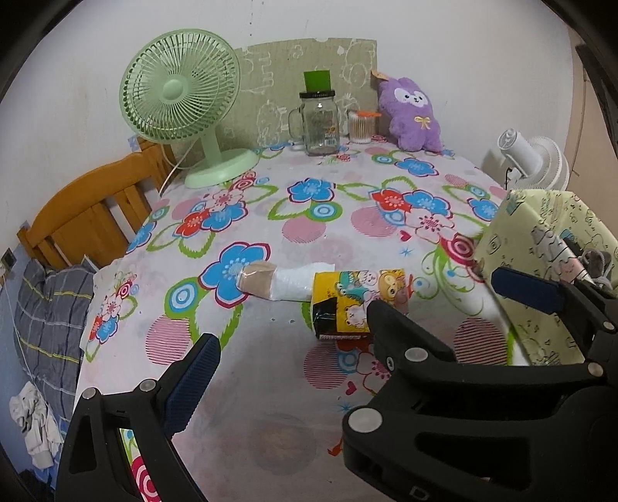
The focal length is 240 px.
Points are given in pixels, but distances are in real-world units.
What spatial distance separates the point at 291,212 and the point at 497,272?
0.843ft

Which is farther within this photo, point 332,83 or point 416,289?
point 332,83

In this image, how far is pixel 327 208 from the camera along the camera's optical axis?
314 millimetres

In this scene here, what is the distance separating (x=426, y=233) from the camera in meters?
0.26

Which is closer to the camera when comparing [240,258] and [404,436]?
[404,436]

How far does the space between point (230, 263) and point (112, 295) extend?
187 mm

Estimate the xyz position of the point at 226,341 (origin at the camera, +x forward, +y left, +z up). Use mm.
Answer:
(192, 74, -63)

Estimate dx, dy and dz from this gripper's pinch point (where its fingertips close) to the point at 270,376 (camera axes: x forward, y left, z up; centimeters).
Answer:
(3.8, 3.1, -4.8)

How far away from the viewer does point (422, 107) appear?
41.3 centimetres

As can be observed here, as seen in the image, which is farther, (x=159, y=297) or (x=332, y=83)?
(x=332, y=83)

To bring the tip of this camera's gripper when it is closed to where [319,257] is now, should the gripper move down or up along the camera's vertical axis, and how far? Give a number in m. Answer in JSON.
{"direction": "up", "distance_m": 0.048}

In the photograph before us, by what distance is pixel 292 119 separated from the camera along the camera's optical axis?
51.2 centimetres

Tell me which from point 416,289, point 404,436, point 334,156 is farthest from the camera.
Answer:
point 334,156

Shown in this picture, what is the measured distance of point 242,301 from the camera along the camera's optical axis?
22.1 cm

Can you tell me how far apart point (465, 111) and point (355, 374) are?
2.655 feet

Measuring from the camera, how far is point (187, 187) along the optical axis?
1.443 ft

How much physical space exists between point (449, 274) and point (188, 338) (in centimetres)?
26.6

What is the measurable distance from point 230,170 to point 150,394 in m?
0.45

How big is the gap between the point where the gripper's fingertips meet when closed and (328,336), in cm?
4.6

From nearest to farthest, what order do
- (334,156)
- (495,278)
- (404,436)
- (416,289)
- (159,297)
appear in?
(404,436) < (495,278) < (416,289) < (159,297) < (334,156)

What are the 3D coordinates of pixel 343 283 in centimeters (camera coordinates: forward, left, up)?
(17.5, -2.3, -1.0)

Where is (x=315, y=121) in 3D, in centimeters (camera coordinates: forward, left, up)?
(40.4, -0.8, 29.2)

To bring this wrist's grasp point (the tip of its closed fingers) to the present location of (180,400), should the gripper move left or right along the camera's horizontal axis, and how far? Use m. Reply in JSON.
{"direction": "left", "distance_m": 0.049}

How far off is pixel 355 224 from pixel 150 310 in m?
0.27

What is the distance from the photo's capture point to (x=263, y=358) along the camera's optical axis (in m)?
0.18

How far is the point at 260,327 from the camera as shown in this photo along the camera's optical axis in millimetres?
200

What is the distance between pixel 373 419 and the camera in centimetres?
4.3
